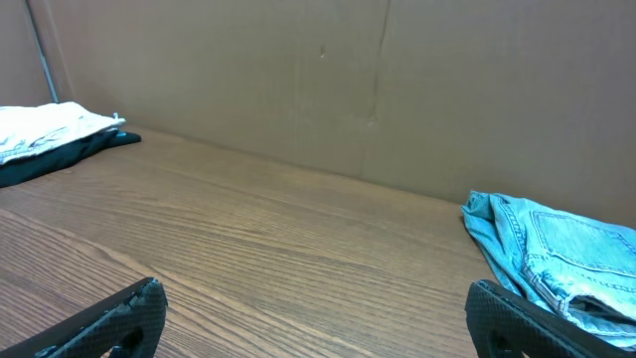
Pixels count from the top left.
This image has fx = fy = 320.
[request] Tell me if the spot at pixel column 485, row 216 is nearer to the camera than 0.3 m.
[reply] No.
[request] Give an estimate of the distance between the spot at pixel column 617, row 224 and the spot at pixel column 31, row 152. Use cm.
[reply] 98.0 cm.
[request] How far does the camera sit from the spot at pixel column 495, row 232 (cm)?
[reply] 46.5 cm.
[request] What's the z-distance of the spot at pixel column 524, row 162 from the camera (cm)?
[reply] 52.6 cm.
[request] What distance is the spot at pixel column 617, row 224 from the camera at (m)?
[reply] 0.519 m.
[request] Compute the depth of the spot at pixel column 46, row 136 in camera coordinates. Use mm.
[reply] 567 mm.
